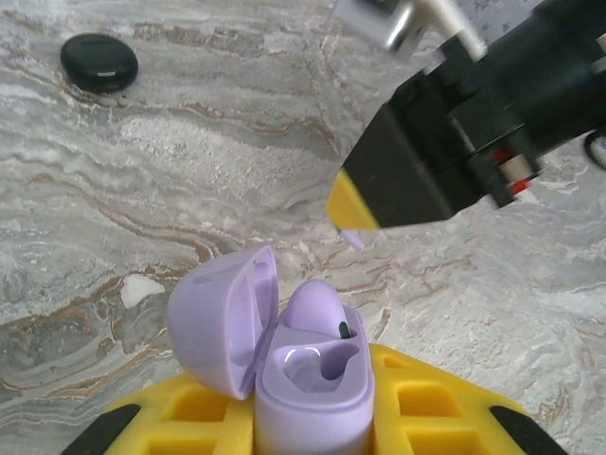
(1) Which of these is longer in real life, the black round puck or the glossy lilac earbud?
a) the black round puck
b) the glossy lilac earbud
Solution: a
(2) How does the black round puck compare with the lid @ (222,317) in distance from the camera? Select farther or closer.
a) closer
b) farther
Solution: b
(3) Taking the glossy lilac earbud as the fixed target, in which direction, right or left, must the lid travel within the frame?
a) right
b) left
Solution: a
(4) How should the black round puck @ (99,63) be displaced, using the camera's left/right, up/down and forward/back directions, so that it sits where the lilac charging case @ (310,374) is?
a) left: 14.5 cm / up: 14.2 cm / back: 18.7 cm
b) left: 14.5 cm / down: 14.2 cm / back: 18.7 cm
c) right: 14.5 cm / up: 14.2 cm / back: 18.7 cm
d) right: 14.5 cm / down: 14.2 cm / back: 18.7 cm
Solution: d
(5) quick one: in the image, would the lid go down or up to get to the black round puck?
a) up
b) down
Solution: a
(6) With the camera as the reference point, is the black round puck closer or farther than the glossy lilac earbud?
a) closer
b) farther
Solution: b
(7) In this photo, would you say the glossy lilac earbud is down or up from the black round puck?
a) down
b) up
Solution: a
